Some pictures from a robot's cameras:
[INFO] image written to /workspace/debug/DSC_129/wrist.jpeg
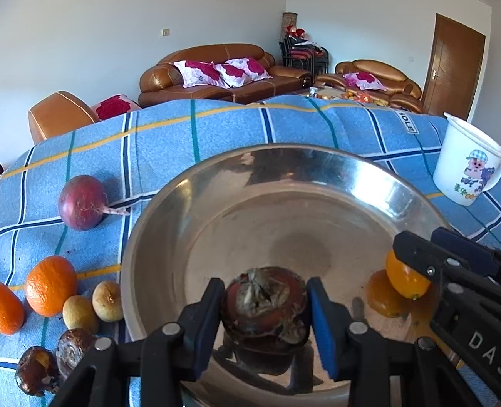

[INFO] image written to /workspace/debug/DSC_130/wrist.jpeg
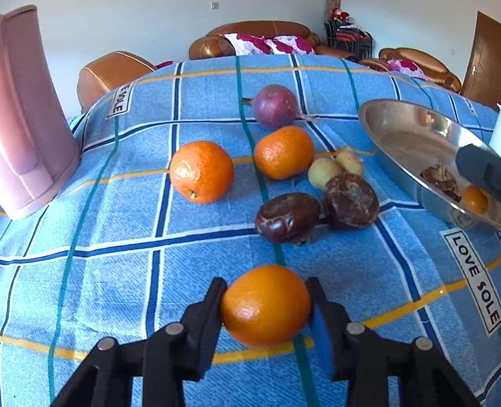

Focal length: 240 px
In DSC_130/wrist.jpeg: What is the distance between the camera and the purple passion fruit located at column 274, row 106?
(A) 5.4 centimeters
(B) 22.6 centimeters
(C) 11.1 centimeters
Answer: B
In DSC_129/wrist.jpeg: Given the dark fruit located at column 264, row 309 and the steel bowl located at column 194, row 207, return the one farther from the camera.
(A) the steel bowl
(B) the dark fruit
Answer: A
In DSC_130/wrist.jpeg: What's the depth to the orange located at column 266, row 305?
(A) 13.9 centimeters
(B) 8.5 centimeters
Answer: B
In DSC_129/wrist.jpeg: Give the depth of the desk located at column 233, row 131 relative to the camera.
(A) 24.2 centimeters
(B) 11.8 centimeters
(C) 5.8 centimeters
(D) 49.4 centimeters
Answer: A
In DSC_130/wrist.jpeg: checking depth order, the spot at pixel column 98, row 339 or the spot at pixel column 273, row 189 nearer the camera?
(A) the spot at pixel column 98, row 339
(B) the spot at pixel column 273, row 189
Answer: A
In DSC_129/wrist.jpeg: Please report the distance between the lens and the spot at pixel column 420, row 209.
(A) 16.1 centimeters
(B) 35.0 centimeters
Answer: A
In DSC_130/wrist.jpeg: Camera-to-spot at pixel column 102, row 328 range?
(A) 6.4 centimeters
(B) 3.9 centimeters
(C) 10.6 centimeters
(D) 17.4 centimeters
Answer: C
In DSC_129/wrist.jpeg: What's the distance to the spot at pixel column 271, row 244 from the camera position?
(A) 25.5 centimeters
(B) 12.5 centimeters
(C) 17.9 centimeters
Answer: C
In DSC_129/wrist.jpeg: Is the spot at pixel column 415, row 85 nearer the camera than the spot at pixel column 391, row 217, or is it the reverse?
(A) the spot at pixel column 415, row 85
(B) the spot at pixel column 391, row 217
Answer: B
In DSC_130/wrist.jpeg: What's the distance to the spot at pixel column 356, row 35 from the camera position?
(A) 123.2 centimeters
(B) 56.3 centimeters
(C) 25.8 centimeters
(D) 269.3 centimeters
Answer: D
